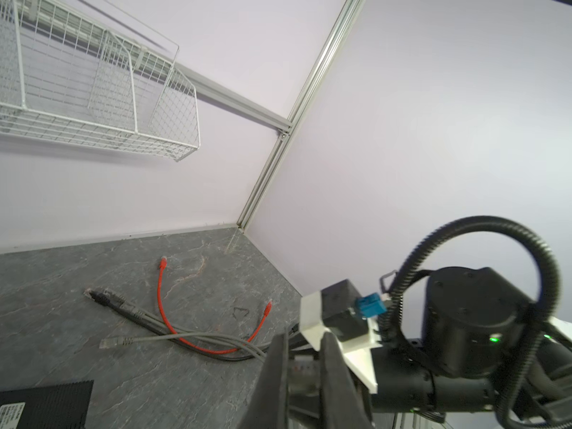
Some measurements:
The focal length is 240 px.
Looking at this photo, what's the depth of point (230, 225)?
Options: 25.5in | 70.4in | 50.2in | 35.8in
35.8in
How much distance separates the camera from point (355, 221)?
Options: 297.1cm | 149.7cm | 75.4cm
75.4cm
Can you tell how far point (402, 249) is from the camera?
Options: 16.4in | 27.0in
27.0in
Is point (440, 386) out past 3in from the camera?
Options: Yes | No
Yes
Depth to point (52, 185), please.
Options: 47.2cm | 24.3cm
47.2cm
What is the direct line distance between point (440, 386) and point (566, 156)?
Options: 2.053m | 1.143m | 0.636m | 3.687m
0.636m
